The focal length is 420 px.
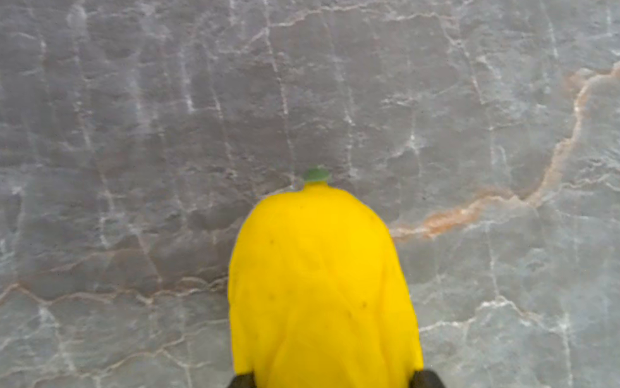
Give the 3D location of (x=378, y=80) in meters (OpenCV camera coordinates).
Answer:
(0.021, -0.033, 0.129)

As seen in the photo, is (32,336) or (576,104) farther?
(576,104)

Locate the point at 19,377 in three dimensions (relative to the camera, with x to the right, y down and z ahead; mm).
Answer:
(-77, 45, 120)

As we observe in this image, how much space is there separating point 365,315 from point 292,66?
0.071 meters

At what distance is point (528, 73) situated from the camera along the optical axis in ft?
0.451

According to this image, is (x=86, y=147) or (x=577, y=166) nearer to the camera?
(x=86, y=147)

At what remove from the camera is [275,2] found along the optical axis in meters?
0.123

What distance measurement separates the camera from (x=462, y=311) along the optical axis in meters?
0.139

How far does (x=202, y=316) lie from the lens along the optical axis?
0.413 feet

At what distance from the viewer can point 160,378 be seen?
0.411 ft

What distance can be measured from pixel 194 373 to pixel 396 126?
3.53 inches

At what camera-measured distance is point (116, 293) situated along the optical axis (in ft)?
0.400

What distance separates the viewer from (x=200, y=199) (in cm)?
12.4

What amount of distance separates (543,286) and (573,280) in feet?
0.038

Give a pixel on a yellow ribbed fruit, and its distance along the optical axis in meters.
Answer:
(322,297), 0.086 meters

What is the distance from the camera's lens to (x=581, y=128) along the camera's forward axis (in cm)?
14.2

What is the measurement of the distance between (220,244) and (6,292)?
2.19 inches

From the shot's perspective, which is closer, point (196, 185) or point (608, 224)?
point (196, 185)
